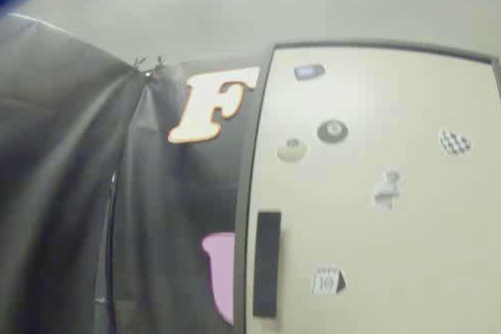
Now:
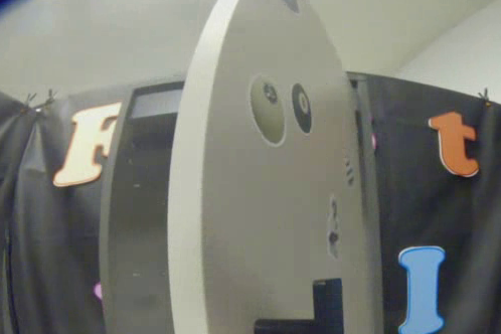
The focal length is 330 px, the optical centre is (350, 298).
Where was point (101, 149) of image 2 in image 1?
[219, 110]
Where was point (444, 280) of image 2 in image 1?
out of view
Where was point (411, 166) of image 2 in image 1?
out of view
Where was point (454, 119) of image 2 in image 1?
out of view
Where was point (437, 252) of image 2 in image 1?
out of view
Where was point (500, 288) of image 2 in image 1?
out of view
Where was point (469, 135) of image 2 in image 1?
out of view
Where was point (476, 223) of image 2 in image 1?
out of view
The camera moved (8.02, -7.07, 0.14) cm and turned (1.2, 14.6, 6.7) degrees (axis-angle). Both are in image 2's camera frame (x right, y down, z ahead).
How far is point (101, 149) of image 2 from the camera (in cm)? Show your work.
In image 1: (219, 110)
Lens distortion: too large to triangulate
Estimated depth ≈ 66.3 cm
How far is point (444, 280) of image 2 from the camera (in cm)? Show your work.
In image 1: out of view, so can't triangulate
Estimated depth ≈ 103.9 cm
